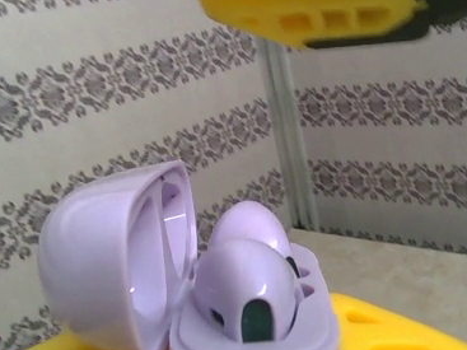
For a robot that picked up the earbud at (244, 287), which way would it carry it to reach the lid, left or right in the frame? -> Left.
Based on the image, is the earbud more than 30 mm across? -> No.
